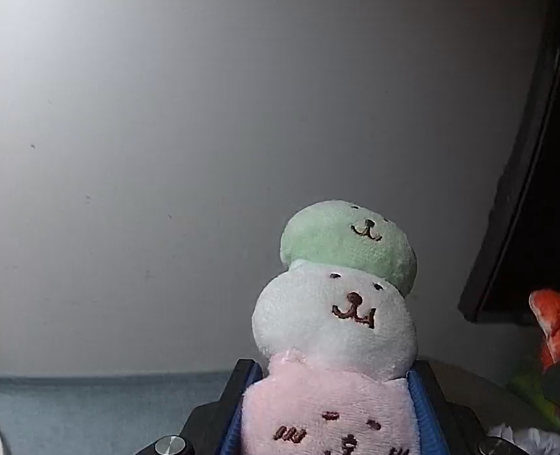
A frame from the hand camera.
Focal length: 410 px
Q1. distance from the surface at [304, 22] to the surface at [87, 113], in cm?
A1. approx. 21.9 centimeters

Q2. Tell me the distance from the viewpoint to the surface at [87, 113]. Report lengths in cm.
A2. approx. 34.2 centimeters

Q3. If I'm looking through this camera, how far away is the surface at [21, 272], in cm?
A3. approx. 36.8 centimeters

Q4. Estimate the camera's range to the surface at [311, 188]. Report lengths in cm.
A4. approx. 41.2 centimeters

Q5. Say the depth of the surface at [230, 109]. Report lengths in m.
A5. approx. 0.369 meters

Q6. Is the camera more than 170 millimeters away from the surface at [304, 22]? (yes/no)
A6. yes

